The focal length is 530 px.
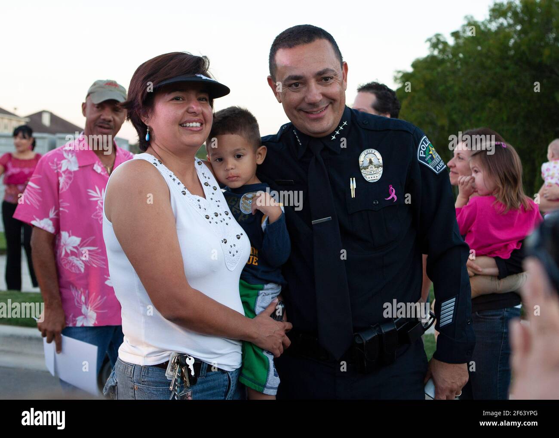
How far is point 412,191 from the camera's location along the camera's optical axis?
8.02ft

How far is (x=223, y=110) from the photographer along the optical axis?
2537 millimetres

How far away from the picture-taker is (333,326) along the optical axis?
2291 mm

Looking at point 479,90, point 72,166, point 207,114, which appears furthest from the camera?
point 479,90

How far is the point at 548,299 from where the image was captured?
1.64 feet

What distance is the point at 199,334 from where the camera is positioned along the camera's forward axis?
2.02 meters

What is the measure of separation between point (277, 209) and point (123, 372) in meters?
0.89

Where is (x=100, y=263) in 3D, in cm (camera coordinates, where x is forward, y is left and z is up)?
(320, 107, -27)

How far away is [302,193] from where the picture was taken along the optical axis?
2.44 meters

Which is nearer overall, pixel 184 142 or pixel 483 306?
pixel 184 142

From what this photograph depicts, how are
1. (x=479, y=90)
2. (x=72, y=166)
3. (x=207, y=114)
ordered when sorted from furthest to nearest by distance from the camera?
(x=479, y=90), (x=72, y=166), (x=207, y=114)

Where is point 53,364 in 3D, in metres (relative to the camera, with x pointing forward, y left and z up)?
(3.19, 1.35, -0.87)

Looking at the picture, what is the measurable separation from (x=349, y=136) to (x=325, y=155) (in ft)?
0.50

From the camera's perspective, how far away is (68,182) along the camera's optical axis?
10.5 feet

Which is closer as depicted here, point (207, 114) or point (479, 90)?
point (207, 114)

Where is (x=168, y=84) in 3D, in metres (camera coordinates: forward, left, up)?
(2.08, 0.43, 0.52)

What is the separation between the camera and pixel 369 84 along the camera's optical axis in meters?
4.49

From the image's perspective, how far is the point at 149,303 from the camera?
1984 millimetres

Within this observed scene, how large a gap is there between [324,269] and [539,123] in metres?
22.2

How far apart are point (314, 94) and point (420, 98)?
35.5 m

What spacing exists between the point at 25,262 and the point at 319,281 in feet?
32.8

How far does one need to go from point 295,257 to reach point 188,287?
0.64 meters

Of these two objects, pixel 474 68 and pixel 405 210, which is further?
pixel 474 68
